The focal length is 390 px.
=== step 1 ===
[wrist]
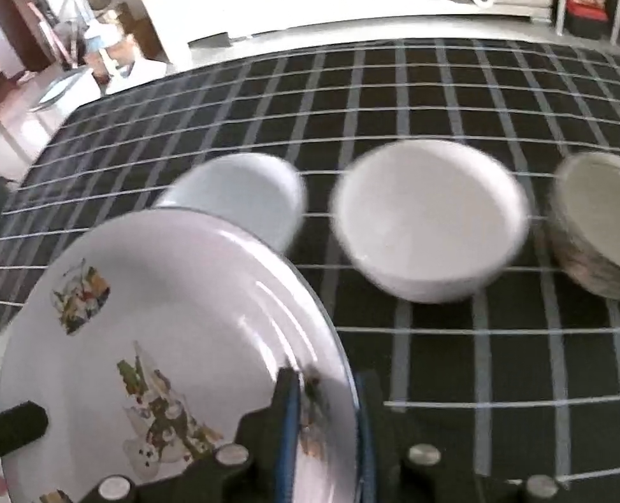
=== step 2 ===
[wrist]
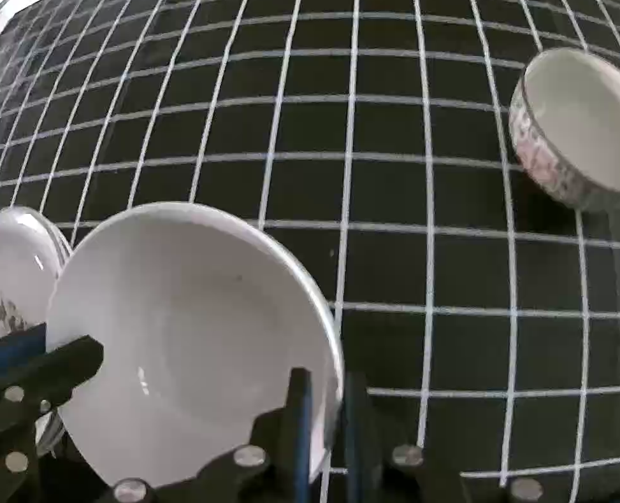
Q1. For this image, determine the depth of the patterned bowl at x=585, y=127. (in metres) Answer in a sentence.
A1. The estimated depth of the patterned bowl at x=585, y=127 from the camera is 0.191 meters.

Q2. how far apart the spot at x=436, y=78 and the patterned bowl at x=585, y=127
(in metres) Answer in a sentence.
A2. The spot at x=436, y=78 and the patterned bowl at x=585, y=127 are 0.112 meters apart.

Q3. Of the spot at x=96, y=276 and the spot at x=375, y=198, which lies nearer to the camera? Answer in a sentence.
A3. Looking at the spot at x=96, y=276 and the spot at x=375, y=198, the camera sits closer to the spot at x=96, y=276.

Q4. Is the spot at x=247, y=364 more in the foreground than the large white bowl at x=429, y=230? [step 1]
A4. yes

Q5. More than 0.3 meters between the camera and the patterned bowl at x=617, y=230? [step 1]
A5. no

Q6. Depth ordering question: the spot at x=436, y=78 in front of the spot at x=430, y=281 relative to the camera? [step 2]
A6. no

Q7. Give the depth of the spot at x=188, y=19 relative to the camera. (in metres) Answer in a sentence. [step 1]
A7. The spot at x=188, y=19 sits 1.483 meters from the camera.

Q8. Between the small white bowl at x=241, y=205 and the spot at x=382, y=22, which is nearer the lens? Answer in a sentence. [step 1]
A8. Of the two, the spot at x=382, y=22 and the small white bowl at x=241, y=205, the one nearest the camera is the small white bowl at x=241, y=205.

